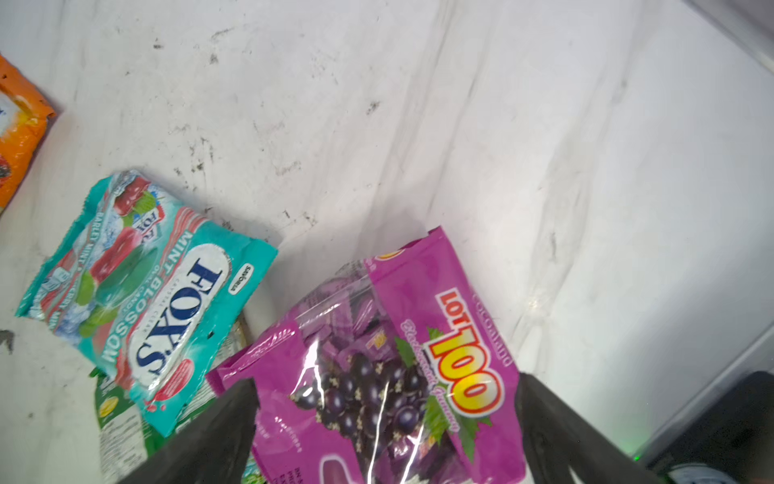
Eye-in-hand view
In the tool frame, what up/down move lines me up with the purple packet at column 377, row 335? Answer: Down by 30 mm
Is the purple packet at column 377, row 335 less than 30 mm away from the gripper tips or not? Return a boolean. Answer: False
